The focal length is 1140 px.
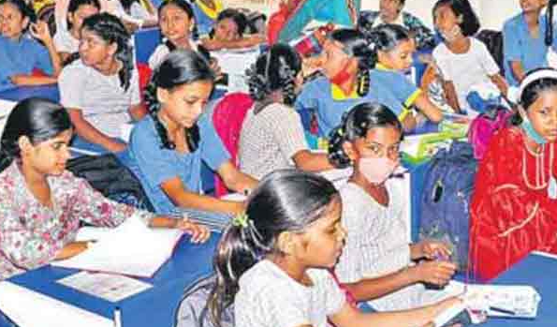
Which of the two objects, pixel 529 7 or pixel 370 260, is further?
pixel 529 7

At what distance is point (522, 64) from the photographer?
742 centimetres

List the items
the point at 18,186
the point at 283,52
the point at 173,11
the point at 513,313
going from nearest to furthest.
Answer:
the point at 513,313, the point at 18,186, the point at 283,52, the point at 173,11

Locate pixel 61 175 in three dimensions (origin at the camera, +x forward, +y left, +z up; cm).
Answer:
(364, 70, -4)

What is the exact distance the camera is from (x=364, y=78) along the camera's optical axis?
16.1 ft

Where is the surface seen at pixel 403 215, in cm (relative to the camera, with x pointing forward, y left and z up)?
(382, -41, -17)

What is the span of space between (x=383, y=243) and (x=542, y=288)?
50 centimetres

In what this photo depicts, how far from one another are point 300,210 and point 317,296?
10.0 inches

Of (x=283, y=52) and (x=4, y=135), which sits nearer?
(x=4, y=135)

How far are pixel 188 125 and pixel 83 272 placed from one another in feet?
2.77

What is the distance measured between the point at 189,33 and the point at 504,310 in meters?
4.17

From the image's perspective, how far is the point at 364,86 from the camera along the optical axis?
4.93 meters

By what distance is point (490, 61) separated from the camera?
6.99m

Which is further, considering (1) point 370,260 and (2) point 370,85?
(2) point 370,85

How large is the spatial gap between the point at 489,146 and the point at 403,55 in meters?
1.46

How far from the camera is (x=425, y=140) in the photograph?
189 inches

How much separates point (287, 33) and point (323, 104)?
38 cm

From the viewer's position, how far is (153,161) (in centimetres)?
381

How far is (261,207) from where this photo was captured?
2502mm

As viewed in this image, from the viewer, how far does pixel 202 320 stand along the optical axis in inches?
107

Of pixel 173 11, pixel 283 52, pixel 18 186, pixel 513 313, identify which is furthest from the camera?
pixel 173 11

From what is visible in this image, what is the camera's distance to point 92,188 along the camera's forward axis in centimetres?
375

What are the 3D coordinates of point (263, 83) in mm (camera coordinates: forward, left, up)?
(4414, 59, 307)
